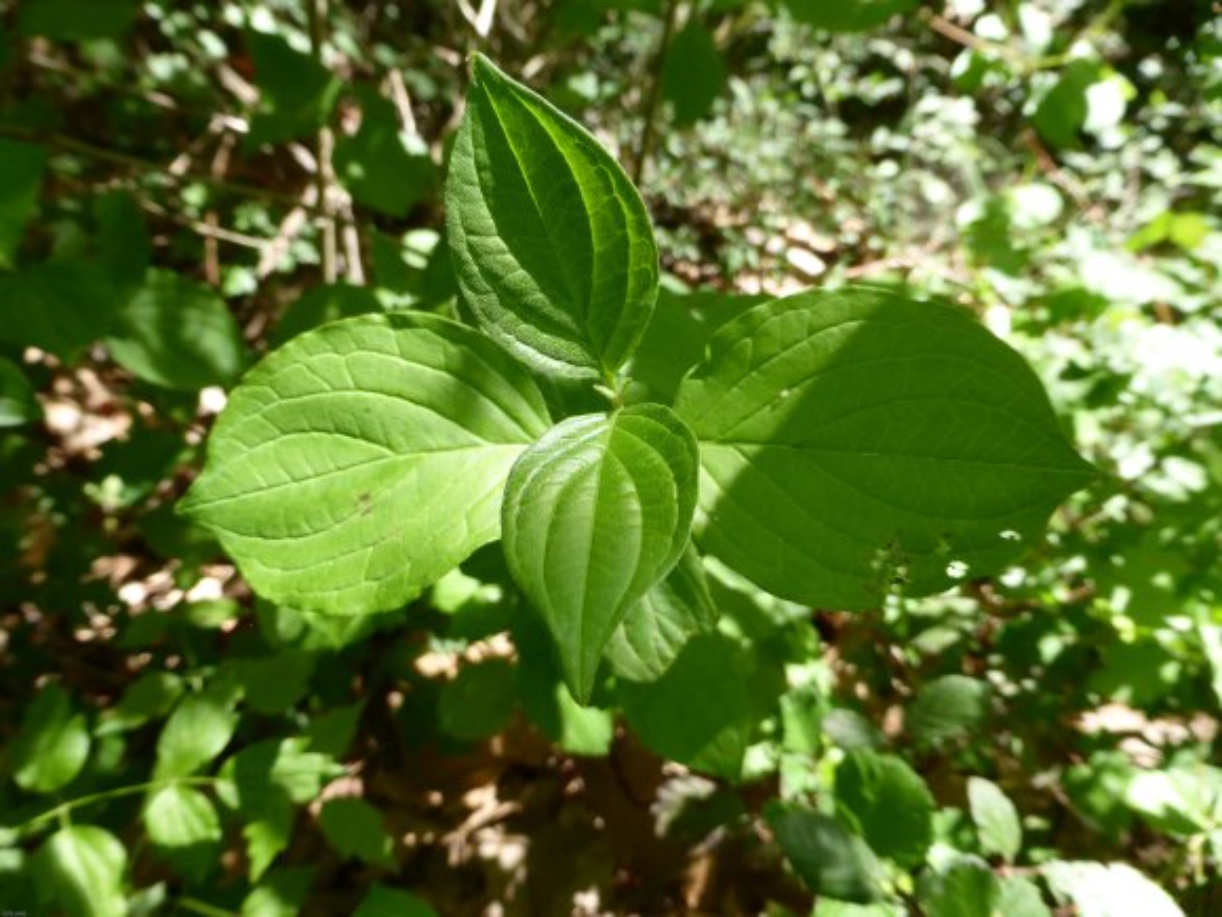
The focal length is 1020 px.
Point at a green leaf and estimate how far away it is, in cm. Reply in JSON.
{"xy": [869, 445], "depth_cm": 17.6}
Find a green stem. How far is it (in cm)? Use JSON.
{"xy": [104, 797], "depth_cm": 28.0}
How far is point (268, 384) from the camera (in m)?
0.180
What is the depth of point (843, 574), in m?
0.174
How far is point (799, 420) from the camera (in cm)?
17.9
